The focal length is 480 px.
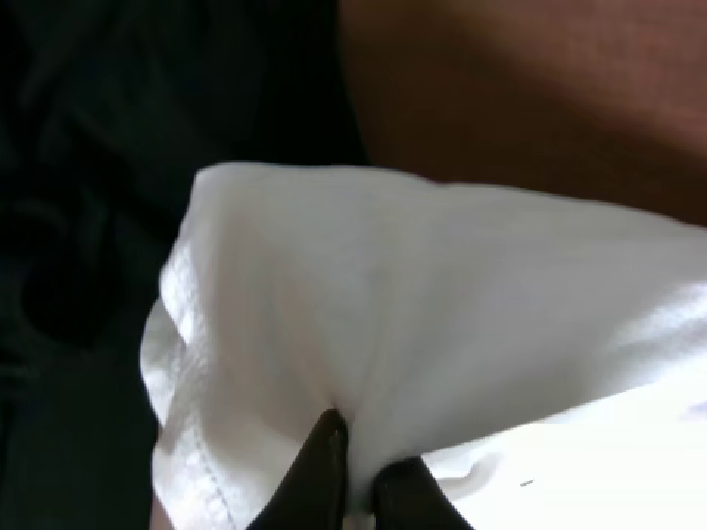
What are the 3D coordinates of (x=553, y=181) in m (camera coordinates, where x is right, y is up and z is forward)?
(0.100, 0.042, 0.239)

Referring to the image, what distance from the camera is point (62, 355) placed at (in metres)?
0.227

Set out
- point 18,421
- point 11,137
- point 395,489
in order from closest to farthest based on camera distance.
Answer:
point 395,489
point 11,137
point 18,421

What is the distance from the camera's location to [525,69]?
0.236 meters

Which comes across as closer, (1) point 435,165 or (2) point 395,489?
(2) point 395,489

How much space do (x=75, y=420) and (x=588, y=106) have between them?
0.297 metres

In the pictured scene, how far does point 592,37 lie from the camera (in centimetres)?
23.6

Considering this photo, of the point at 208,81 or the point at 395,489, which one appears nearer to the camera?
the point at 395,489

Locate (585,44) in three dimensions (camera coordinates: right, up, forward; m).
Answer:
(0.116, 0.110, 0.236)

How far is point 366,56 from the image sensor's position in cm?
23.5

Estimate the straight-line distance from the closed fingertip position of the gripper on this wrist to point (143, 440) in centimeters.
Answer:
18.6

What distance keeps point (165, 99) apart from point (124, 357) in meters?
0.125

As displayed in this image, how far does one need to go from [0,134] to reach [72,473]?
16.0cm

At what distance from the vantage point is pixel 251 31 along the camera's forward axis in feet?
0.714

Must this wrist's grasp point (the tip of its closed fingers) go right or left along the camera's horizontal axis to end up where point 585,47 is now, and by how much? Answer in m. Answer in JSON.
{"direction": "right", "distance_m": 0.116}

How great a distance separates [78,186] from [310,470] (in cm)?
18.2

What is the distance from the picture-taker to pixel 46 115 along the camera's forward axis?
206 mm

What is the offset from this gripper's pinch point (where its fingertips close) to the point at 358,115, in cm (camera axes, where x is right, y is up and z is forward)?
(0.3, 10.8, 14.1)

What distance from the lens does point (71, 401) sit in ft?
0.757

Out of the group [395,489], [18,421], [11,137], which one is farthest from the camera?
[18,421]

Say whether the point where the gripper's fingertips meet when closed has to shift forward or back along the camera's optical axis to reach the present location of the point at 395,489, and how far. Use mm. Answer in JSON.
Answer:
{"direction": "back", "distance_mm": 32}

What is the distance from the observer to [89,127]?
21.1 cm

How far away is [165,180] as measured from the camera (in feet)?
0.730

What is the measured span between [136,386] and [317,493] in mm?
205

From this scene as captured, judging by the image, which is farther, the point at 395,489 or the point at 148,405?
the point at 148,405

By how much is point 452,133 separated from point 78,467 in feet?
0.810

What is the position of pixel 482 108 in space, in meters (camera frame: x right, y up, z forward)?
(0.064, 0.078, 0.237)
